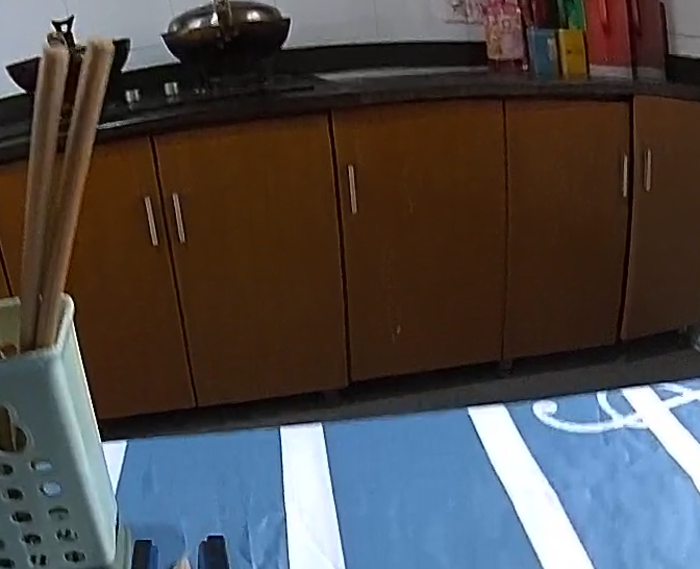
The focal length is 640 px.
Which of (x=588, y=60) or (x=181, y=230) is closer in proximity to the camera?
(x=181, y=230)

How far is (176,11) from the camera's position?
68.11 inches

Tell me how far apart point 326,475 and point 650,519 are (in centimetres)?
20.3

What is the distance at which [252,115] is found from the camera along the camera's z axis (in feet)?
4.381

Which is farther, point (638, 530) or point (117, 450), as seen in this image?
point (117, 450)

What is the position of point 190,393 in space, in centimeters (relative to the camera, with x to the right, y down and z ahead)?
(-38.8, 26.4, 151.8)

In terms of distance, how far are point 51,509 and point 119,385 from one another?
1293 mm

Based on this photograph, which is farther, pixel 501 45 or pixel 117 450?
pixel 501 45

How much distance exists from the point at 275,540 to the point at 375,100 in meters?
1.194

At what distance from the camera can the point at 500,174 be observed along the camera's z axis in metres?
1.506

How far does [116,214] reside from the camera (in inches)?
52.29

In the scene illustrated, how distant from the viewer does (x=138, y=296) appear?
1400 millimetres

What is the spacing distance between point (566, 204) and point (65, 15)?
4.795ft

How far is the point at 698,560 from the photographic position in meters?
0.300

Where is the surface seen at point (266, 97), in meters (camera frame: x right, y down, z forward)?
(-0.166, -0.412, 1.370)

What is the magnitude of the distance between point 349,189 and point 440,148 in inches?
9.21

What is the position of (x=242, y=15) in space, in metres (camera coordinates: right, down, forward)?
(-0.221, -0.652, 1.442)

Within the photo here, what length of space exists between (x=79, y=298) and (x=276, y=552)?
1205mm

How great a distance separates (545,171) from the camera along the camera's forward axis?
5.012 feet

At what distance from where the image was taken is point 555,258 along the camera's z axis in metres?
1.617

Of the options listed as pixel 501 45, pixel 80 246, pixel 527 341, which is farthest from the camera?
pixel 501 45

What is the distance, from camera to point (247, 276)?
1.449 meters

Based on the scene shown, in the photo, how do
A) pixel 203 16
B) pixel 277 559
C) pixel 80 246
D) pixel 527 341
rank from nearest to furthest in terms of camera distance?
pixel 277 559
pixel 80 246
pixel 203 16
pixel 527 341
